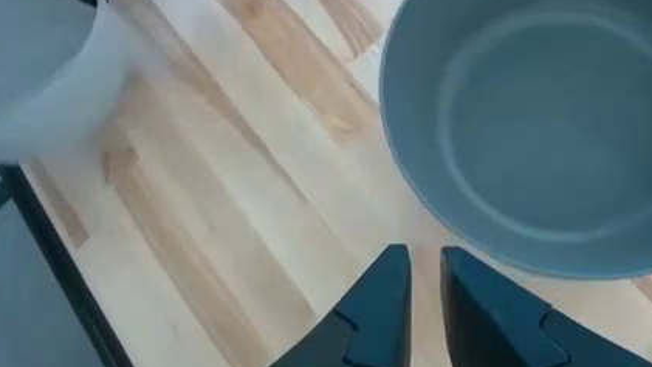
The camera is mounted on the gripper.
Input: Point column 216, row 31 is how far from the camera?
Output: 443 millimeters.
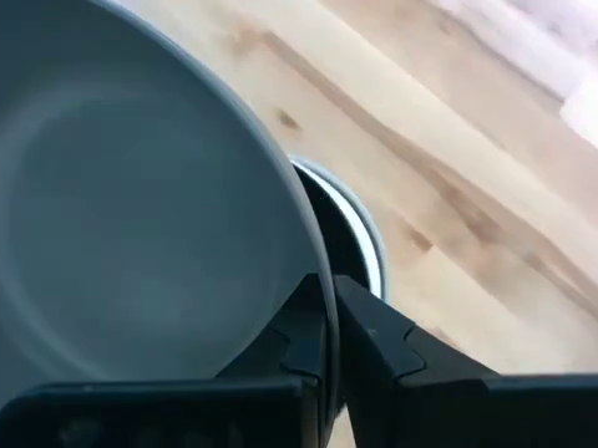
Input: Point column 211, row 30 is how far from the camera?
Output: 356 millimeters.
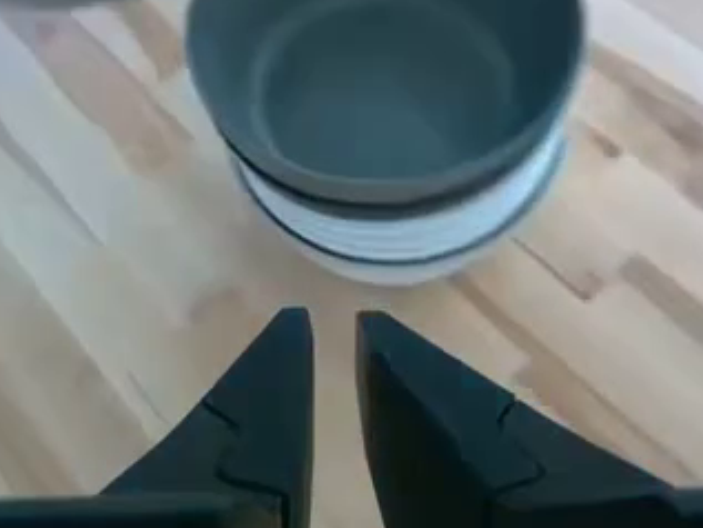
Input: Point column 220, row 351 is how far from the camera?
Output: 402 millimeters.
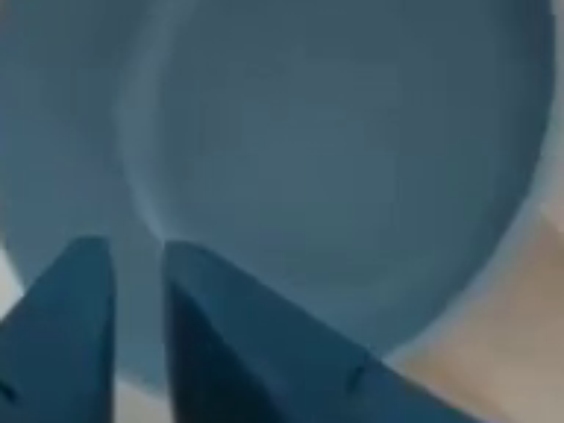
Input: Point column 66, row 306 is how far from the camera?
Output: 84 millimeters.
